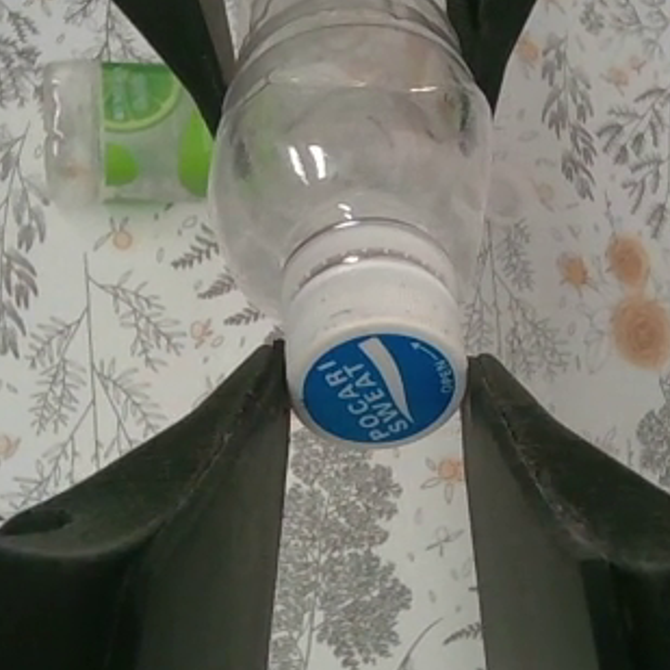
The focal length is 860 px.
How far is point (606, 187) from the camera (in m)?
0.51
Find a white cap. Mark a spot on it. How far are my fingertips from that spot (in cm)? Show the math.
Where the fingertips would meet: pixel (375, 373), depth ~ 14.9 cm
White cap: pixel (374, 321), depth ~ 13.0 cm
Ahead = object depth - fingertip depth = 13.0 - 14.9 = -1.9 cm
Right of the fingertips ~ 0.0 cm
Down from the fingertips ~ -1.0 cm
Straight-line distance = sqrt(ahead**2 + right**2 + down**2) = sqrt((-1.9)**2 + 0.0**2 + (-1.0)**2) = 2.1 cm
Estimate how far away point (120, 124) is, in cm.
36.7
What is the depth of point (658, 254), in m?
0.51
